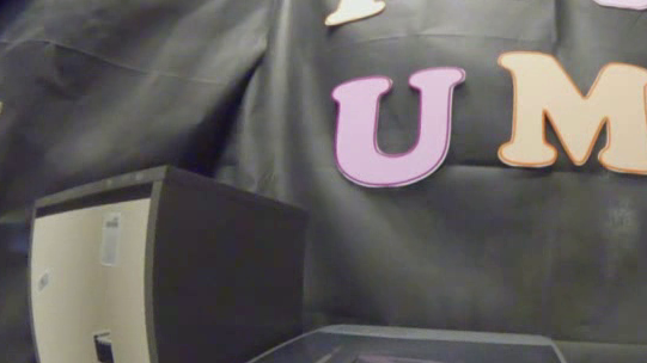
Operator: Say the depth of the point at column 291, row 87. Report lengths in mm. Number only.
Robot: 995
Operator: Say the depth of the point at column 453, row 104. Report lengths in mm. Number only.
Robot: 774
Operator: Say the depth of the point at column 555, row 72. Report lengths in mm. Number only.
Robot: 691
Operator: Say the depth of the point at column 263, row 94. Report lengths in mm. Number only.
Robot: 1009
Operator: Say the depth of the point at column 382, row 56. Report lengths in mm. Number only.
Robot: 902
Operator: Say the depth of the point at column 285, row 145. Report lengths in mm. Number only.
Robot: 957
